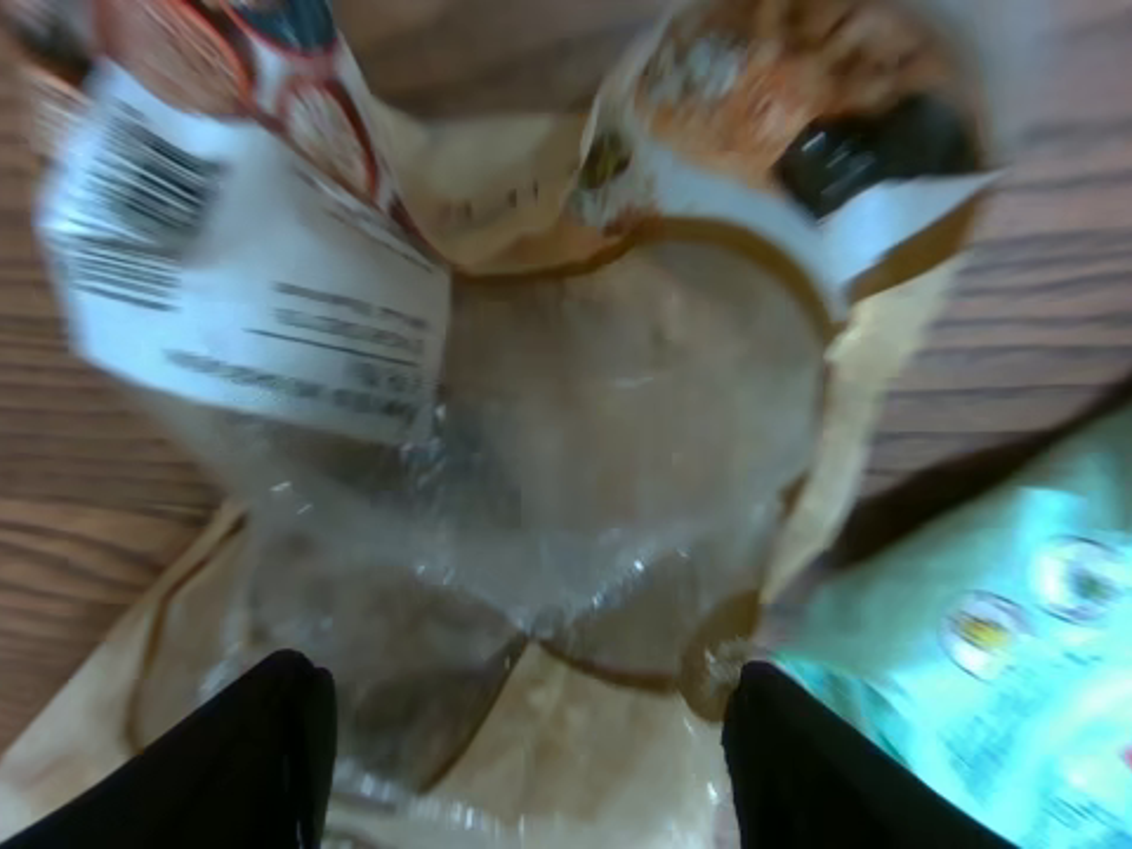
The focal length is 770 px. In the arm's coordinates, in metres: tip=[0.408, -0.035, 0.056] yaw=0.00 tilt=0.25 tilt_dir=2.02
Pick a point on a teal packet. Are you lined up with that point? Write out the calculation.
Teal packet: pixel (1043, 647)
Where the gripper would land: (550, 542)
Offset right in the image ~ 0.077 m
Offset up in the image ~ -0.004 m
Image right, in the arm's axes = (cos(yaw), sin(yaw)) = (cos(0.00), sin(0.00)) = (1.000, 0.000)
Image up, in the arm's axes = (-sin(yaw), cos(yaw)) = (0.000, 1.000)
Move = offset right * image right + offset up * image up = 0.077 * (1.000, 0.000) + (-0.004) * (0.000, 1.000) = (0.077, -0.004) m
Target = tip + move = (0.408, -0.035) + (0.077, -0.004) = (0.485, -0.039) m
Length of the move = sqrt(0.077**2 + (-0.004)**2) = 0.077 m
Lined up (within 0.02 m)? 0.077 >= 0.02, so no
